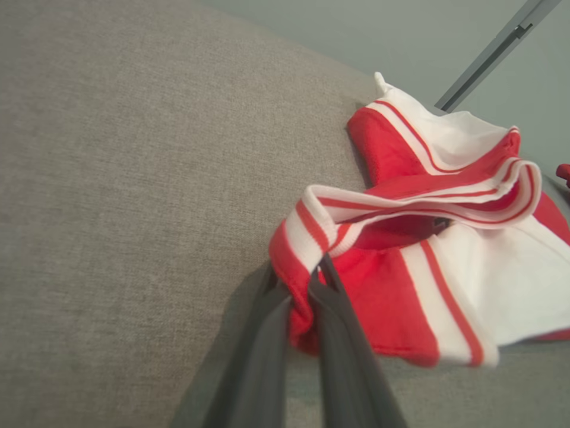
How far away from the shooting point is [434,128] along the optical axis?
0.241 m

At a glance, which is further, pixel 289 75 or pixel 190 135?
pixel 289 75

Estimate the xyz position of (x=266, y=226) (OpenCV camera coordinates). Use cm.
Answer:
(-1.0, 0.7, 16.3)

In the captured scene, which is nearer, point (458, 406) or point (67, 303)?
point (67, 303)

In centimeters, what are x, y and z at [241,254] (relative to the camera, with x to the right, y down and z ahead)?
(-2.2, 2.0, 14.9)

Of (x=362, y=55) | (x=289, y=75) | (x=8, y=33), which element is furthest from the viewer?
(x=362, y=55)

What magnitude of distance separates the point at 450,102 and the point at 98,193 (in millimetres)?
842

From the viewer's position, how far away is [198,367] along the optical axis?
118 mm

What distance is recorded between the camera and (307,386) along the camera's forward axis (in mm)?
128

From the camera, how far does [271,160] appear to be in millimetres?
192

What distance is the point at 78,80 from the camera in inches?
6.78

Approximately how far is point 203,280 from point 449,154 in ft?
0.690

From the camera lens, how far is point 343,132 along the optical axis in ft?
0.802

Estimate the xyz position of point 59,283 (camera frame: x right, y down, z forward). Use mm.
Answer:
(-88, 27, 115)

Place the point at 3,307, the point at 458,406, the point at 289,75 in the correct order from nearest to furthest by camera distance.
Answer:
the point at 3,307 < the point at 458,406 < the point at 289,75

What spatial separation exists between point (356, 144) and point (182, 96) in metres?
0.132

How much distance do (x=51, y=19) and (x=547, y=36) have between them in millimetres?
884

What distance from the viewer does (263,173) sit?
0.599 feet

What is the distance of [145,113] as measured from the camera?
175mm

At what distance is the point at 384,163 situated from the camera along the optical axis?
0.700 feet

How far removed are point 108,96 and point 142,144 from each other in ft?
0.131

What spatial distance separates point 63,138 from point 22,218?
4.6 cm

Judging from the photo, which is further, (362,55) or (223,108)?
(362,55)
